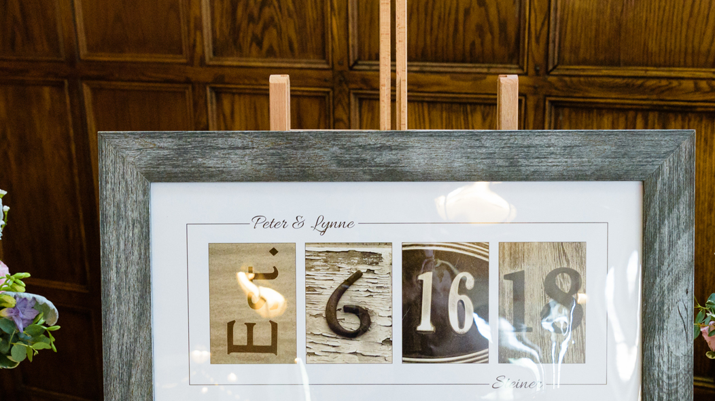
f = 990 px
[INFO] camera-to-framed letter art print @ (397, 298) distance (millimetres): 959
[INFO] sensor-to-gray weathered wood picture frame @ (401, 166) distance (millimetres): 938
[INFO] pixel (505, 304) distance from lens (millimetres): 956
[INFO] pixel (119, 359) depth estimate (millimetres): 943
[INFO] distance from the gray weathered wood picture frame @ (401, 166) to pixel (291, 372) (millimetres): 225
[INFO] pixel (232, 381) distance to camera (millimetres): 956
[INFO] pixel (291, 372) range from camera (millimetres): 957
[INFO] pixel (232, 381)–the framed letter art print @ (397, 298) distance (millimetres): 179
